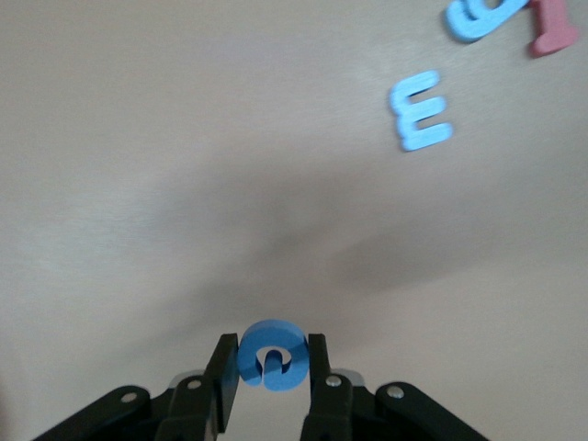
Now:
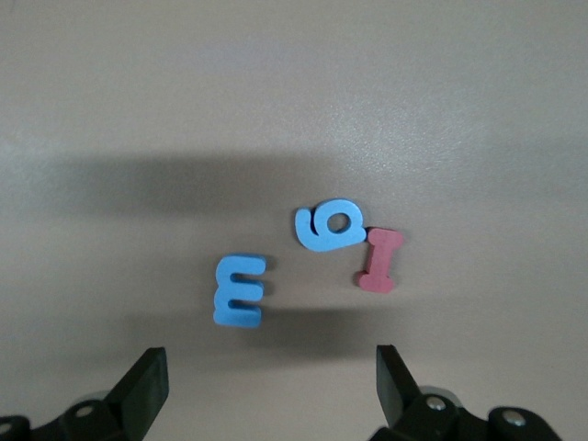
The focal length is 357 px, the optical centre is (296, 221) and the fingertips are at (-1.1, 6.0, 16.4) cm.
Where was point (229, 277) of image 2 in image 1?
[407, 100]
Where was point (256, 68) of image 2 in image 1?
out of view
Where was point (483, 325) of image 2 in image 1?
out of view
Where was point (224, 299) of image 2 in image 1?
[409, 124]
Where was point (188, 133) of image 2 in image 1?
out of view
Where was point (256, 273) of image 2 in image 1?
[431, 85]
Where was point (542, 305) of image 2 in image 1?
out of view
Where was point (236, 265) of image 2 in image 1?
[409, 86]
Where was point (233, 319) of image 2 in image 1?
[425, 138]
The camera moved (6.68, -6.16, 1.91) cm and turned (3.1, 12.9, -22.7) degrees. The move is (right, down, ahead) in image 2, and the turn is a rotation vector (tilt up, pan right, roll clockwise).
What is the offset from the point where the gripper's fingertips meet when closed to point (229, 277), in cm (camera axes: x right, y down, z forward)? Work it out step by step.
In image 1: (407, 100)
Lens distortion: small
With the camera's turn undone = (407, 100) rotated by (-3.1, -12.9, 22.7) degrees = (356, 160)
Parallax in x = 356 − 229 = 127 px
Pixels from centre = 356 − 296 = 60 px
Depth = (focal length × move right − pixels from centre × move ahead) ÷ parallax = (357 × 6.68 − 60 × 1.91) ÷ 127 = (2384.76 − 114.6) ÷ 127 = 2270.16 ÷ 127 = 17.9 cm
Right of the camera = (x − centre x) × depth ÷ focal length = (229 − 296) × 17.9 ÷ 357 = -3.4 cm
Down from the camera = (y − centre y) × depth ÷ focal length = (277 − 221) × 17.9 ÷ 357 = 2.8 cm
From the fingertips = (right, down, depth) − fingertips = (-3.4, 2.8, 17.9) − (-1.1, 6.0, 16.4) = (-2.3, -3.2, 1.5) cm
If I closed now, would that point be between the fingertips? no
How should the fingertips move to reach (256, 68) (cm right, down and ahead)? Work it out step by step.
In image 1: out of view, so can't triangulate
Depth ≈ 17.1 cm
Right of the camera = (x − centre x) × depth ÷ focal length = (256 − 296) × 17.1 ÷ 357 = -1.9 cm
Down from the camera = (y − centre y) × depth ÷ focal length = (68 − 221) × 17.1 ÷ 357 = -7.3 cm
From the fingertips = (right, down, depth) − fingertips = (-1.9, -7.3, 17.1) − (-1.1, 6.0, 16.4) = (-0.8, -13.3, 0.7) cm
If I closed now, would that point be between the fingertips? no
